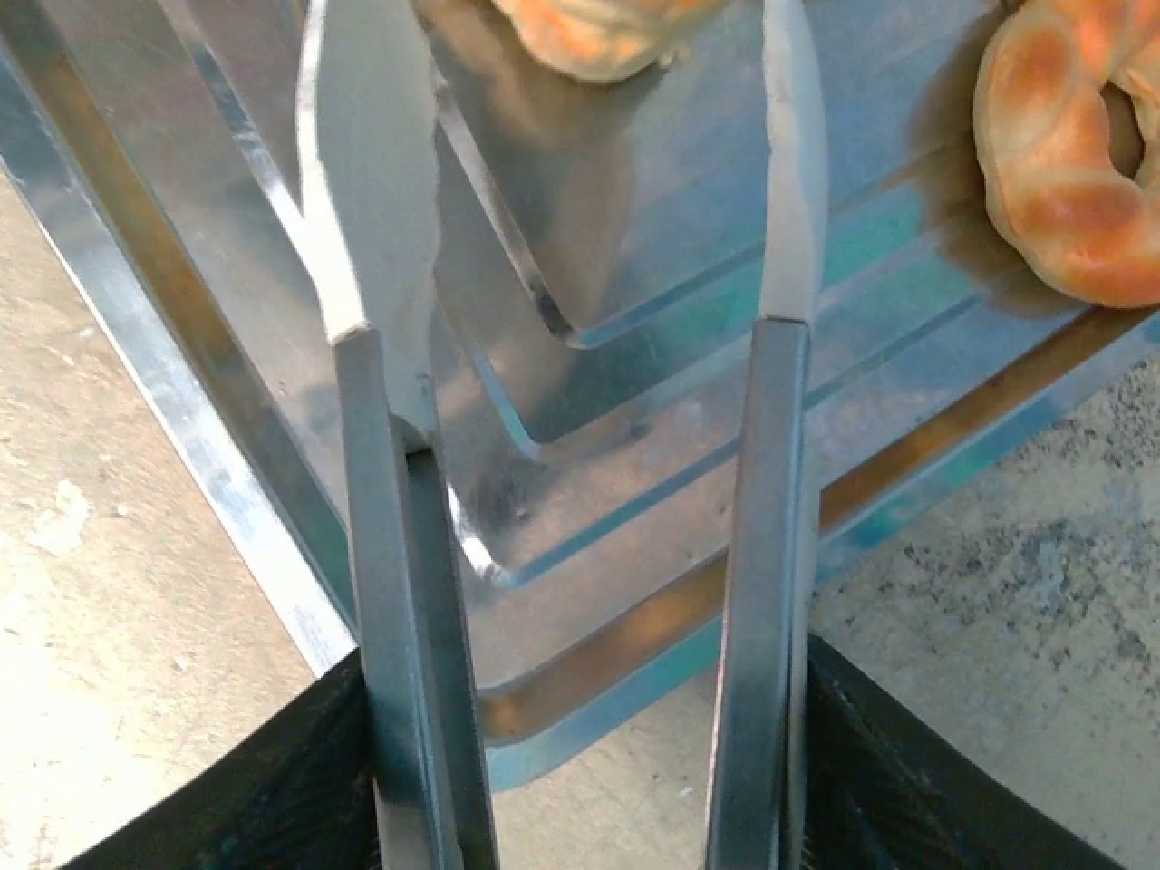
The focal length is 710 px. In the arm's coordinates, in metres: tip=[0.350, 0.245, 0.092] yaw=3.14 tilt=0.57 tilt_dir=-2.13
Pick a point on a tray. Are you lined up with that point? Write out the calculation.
Tray: pixel (725, 236)
Where the gripper would land: (484, 564)
Offset right in the image ≈ 0.067 m
Offset up in the image ≈ 0.084 m
Image right, in the arm's axes = (cos(yaw), sin(yaw)) = (cos(3.14), sin(3.14)) = (-1.000, 0.002)
Image up, in the arm's axes = (-sin(yaw), cos(yaw)) = (-0.002, -1.000)
Move = offset right · image right + offset up · image up = 0.067 · (-1.000, 0.002) + 0.084 · (-0.002, -1.000) = (-0.067, -0.084) m
Goal = tip + move = (0.350, 0.245) + (-0.067, -0.084) = (0.283, 0.161) m
Distance to move = √((-0.067)² + (-0.084)²) = 0.107 m
Lined up (within 0.02 m)? 0.107 ≥ 0.02, so no
